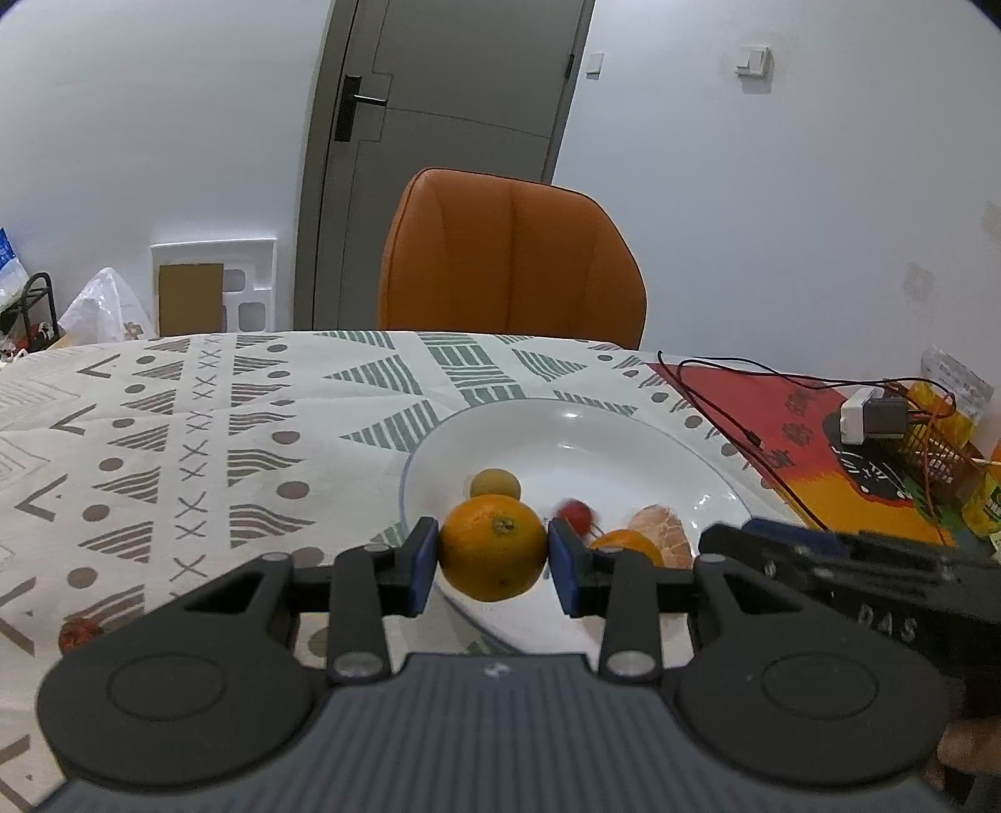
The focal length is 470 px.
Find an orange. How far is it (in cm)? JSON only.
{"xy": [492, 543], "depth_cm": 12.6}
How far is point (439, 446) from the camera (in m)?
0.258
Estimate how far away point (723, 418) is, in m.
0.452
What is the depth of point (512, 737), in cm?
4.7
